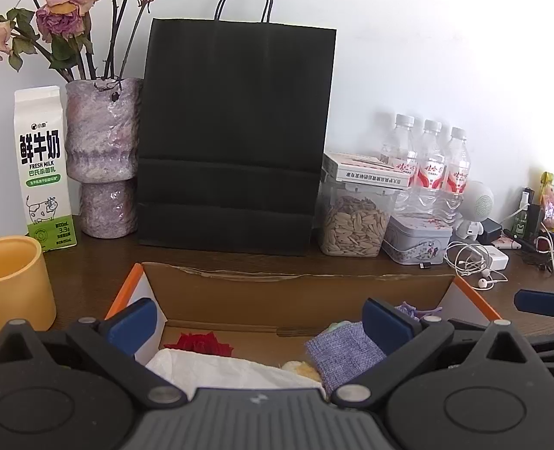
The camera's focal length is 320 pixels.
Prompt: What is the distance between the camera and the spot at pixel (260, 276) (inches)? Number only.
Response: 11

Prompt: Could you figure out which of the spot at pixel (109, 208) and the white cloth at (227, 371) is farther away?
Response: spot at pixel (109, 208)

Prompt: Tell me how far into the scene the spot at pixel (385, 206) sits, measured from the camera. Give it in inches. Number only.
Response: 18

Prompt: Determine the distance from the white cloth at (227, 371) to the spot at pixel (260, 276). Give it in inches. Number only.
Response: 5

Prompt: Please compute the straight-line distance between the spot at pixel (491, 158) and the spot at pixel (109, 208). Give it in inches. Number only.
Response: 29

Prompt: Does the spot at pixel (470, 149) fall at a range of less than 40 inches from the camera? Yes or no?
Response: yes

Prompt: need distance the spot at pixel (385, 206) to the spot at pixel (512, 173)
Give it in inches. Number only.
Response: 16

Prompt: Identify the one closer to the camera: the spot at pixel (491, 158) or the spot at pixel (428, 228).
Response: spot at pixel (428, 228)

